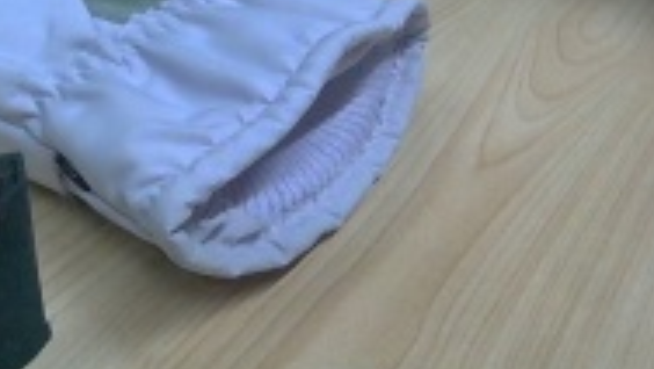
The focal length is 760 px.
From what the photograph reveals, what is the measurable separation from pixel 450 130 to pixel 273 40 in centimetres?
7.4

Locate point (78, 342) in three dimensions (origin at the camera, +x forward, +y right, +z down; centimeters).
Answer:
(15.2, -5.0, 3.2)

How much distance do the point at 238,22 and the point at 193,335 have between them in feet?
0.237

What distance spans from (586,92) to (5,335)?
0.700 ft

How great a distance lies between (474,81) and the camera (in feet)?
0.814

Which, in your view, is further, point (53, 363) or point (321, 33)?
point (321, 33)

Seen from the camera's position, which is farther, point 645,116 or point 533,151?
point 645,116

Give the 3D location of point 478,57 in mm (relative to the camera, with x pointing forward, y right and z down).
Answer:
(262, 53, -45)

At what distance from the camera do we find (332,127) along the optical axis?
184mm

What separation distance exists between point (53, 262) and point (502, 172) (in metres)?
0.120

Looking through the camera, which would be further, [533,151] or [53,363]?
[533,151]

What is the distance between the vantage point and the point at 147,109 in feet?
0.517

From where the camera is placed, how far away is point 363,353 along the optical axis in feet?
0.519

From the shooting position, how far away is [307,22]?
178 millimetres

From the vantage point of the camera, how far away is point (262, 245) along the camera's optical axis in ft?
0.538

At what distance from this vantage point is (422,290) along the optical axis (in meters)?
0.174

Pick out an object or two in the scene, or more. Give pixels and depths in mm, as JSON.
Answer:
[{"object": "palm-up glove", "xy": [259, 116], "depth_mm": 156}]

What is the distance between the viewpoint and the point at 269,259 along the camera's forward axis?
0.540ft
